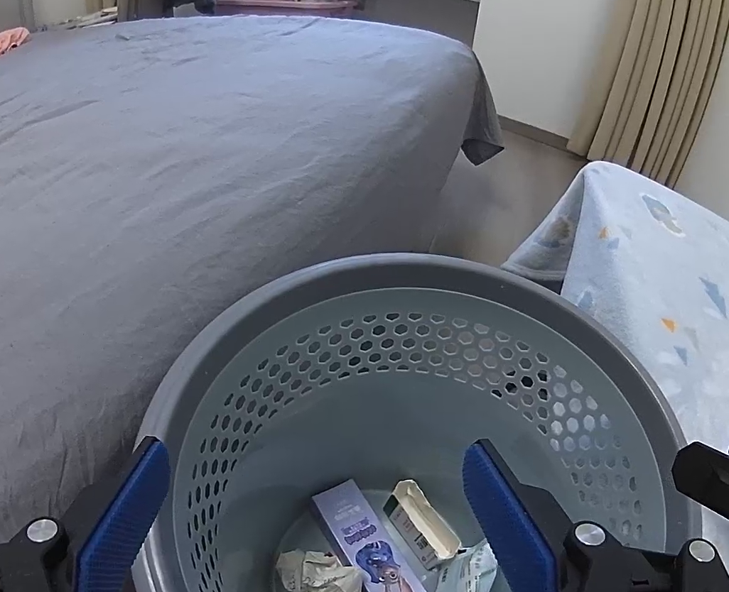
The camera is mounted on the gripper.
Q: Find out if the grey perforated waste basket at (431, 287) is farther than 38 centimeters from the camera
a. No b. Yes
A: a
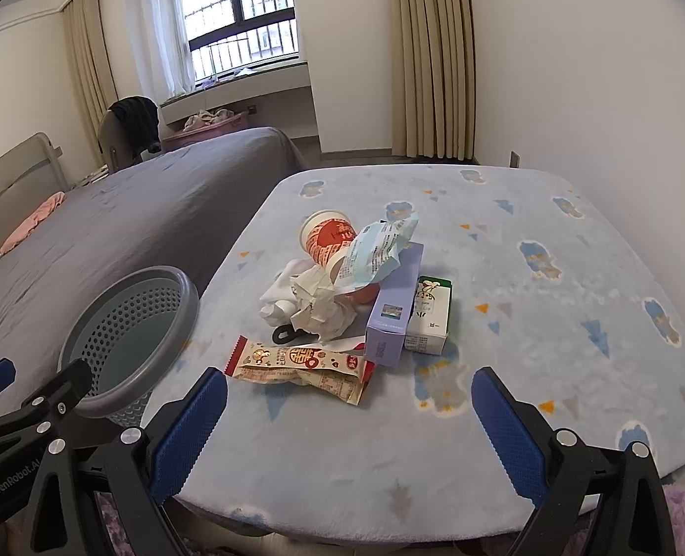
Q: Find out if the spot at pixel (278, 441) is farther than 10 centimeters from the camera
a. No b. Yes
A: b
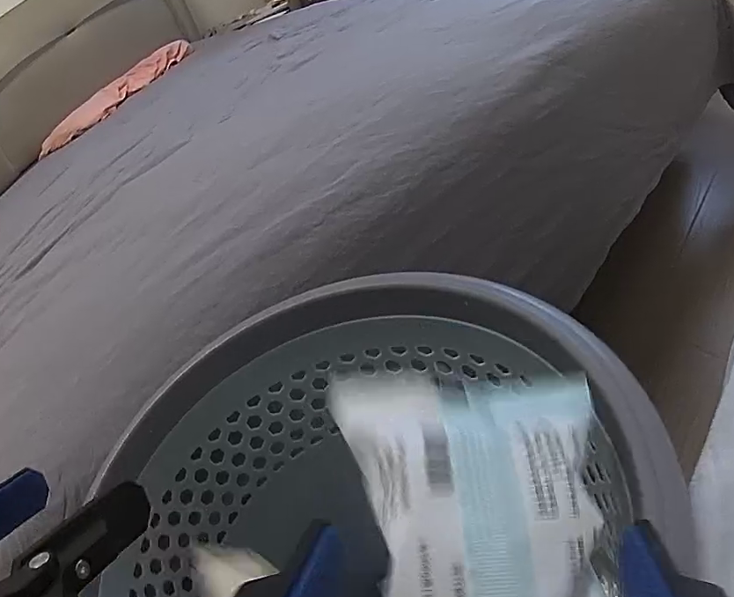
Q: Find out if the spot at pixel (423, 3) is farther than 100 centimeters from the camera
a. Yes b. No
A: b
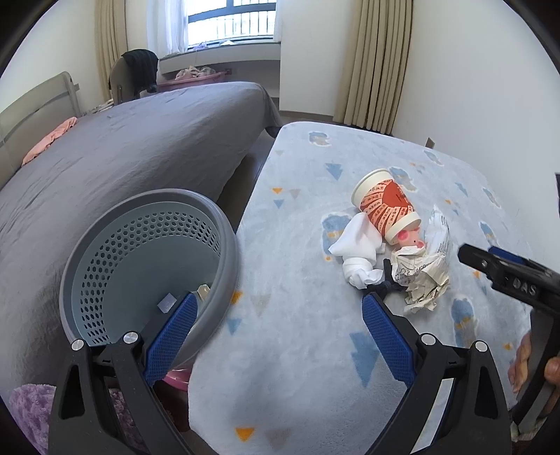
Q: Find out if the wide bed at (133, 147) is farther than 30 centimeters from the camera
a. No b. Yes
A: b
